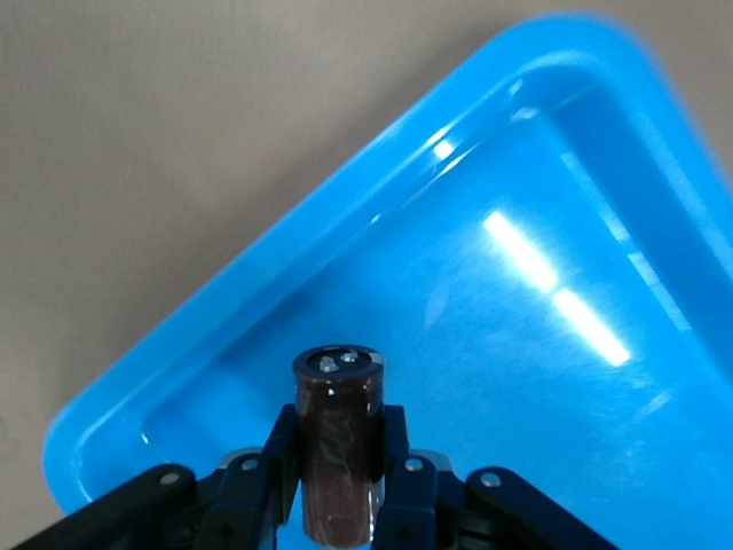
What distance separates the dark brown electrolytic capacitor at (338, 441) from the camera?
A. 319 mm
B. 206 mm
C. 133 mm
Answer: C. 133 mm
Let me check the distance from the point at (378, 197) to the dark brown electrolytic capacitor at (338, 441).
A. 77 mm
B. 38 mm
Answer: A. 77 mm
Which is the more distant of the point at (52, 407) and the point at (89, 70)?
A. the point at (52, 407)
B. the point at (89, 70)
Answer: A. the point at (52, 407)
